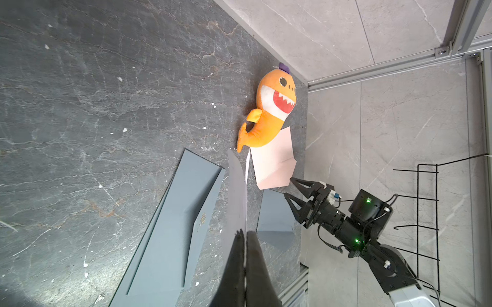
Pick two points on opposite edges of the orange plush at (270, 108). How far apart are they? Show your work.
True size ≈ 21.4 cm
Edge pixels: (254, 147), (288, 67)
Size in the image = √((288 − 254)² + (147 − 67)²) = 87 px
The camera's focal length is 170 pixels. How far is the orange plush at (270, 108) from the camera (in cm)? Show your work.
Distance = focal length × true size / size in the image = 170 × 21.4 / 87 = 41.8 cm
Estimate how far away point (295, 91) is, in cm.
45.0
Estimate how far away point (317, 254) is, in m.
0.710
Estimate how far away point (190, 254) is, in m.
0.325
